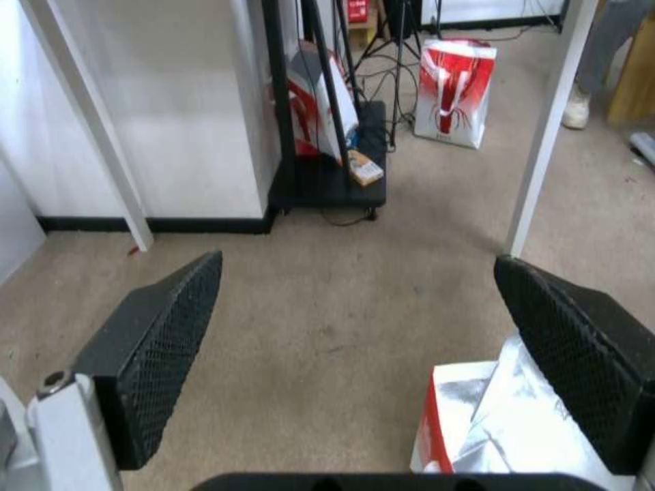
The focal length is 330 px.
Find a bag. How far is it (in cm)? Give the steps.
Pixel: (456, 67)
Edge pixels: (420, 85), (488, 96)
Apparent span = sqrt((488 - 420)^2 + (96 - 85)^2) = 69 px
Real span: about 27.3 cm
Depth = focal length * real span / apparent span = 330 * 27.3 / 69 = 130.6 cm
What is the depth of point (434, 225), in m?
1.122
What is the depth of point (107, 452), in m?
0.062
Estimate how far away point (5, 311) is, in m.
1.027
